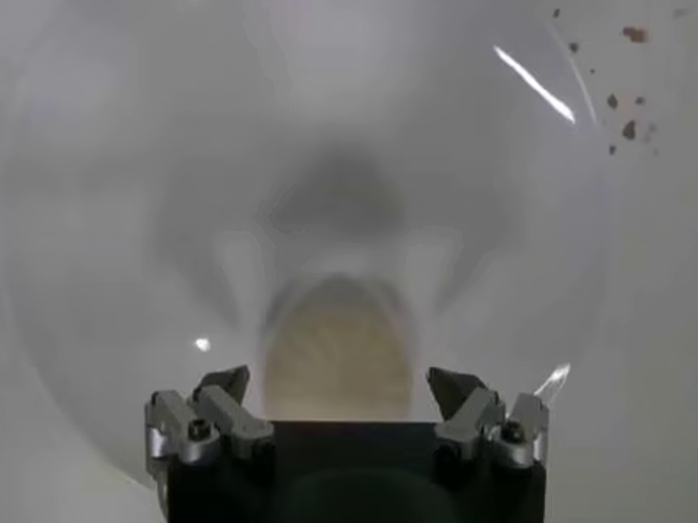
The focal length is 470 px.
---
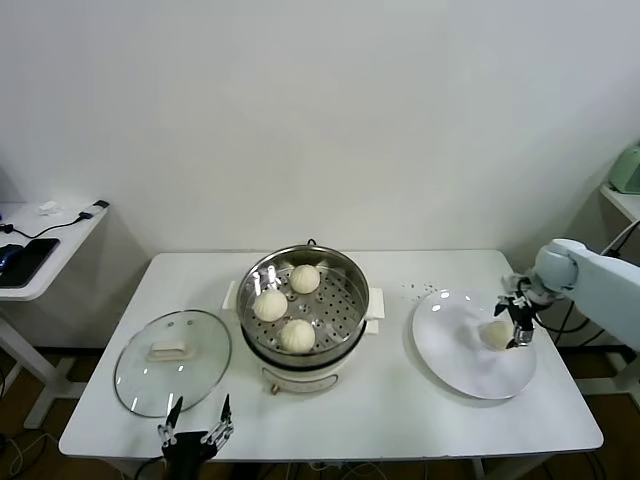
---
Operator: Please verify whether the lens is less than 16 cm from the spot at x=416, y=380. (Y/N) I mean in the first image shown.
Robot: N
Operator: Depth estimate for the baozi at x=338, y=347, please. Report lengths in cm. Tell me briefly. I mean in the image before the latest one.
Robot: Close to 26.3 cm.
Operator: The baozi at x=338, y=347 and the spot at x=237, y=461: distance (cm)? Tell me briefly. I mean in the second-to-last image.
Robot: Around 12.6 cm.
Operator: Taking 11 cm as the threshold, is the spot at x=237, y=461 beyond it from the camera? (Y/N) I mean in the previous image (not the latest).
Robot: Y
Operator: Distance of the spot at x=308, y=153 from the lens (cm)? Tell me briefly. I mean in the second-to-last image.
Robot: Somewhere near 25.4 cm.
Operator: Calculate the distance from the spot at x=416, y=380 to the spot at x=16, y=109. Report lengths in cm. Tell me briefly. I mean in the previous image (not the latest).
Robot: approx 24.7 cm
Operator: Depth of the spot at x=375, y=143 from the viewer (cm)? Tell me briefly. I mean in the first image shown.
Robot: Roughly 26.0 cm from the viewpoint.
